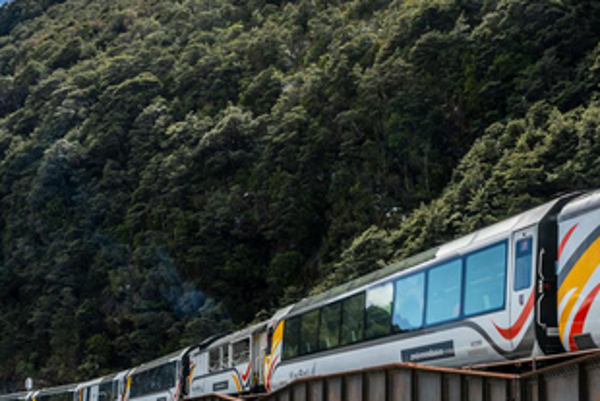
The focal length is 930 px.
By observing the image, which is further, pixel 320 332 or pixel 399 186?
pixel 399 186

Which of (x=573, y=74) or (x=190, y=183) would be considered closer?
(x=573, y=74)

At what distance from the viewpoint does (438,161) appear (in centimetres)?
5733

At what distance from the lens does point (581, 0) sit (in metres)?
56.1

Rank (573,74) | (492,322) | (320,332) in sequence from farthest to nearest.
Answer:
(573,74) → (320,332) → (492,322)

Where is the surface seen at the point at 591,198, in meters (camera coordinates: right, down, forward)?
(4.01, -0.03, 12.42)

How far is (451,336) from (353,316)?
15.3 feet

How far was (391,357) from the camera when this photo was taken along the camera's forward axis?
1746 centimetres

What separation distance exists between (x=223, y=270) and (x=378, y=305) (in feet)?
158

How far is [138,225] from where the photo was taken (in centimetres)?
7528

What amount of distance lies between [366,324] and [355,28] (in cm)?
6194

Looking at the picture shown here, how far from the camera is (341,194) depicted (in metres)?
61.8

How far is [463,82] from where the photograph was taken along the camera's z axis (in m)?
58.5

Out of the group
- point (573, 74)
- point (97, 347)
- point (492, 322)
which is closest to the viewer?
point (492, 322)

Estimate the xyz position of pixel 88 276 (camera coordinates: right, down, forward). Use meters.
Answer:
(-16.92, 6.13, 77.81)

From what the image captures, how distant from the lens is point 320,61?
77.5m

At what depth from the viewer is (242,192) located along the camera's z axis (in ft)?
223

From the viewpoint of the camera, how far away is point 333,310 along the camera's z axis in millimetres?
20837

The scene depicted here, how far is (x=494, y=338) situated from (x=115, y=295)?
61572 millimetres

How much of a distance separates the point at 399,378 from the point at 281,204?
52469 mm

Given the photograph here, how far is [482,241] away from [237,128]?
58.4 meters

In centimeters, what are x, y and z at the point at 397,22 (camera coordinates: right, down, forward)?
(727, -1314, 6822)

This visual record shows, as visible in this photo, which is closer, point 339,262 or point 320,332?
point 320,332
